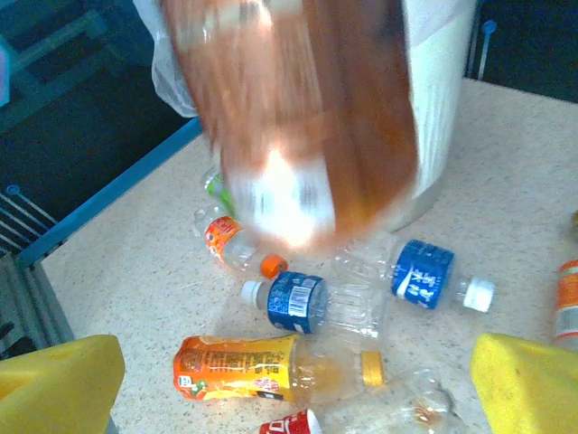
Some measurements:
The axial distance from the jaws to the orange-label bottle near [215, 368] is 17.3 centimeters.
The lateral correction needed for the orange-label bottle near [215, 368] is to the left.
